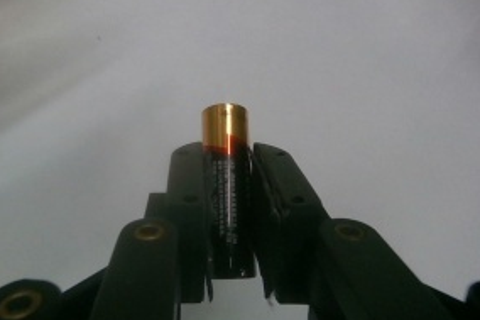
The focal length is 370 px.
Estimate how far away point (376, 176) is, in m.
0.196
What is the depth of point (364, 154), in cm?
19.9
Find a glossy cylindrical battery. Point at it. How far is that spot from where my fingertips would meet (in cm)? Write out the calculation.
Where the fingertips would meet: pixel (223, 177), depth ≈ 11.4 cm
Glossy cylindrical battery: pixel (225, 149), depth ≈ 9.3 cm
Ahead = object depth - fingertip depth = 9.3 - 11.4 = -2.1 cm
Right of the fingertips ≈ -0.1 cm
Down from the fingertips ≈ -0.8 cm
Total distance = sqrt(ahead^2 + right^2 + down^2) = sqrt((-2.1)^2 + (-0.1)^2 + (-0.8)^2) = 2.2 cm
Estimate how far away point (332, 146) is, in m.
0.195
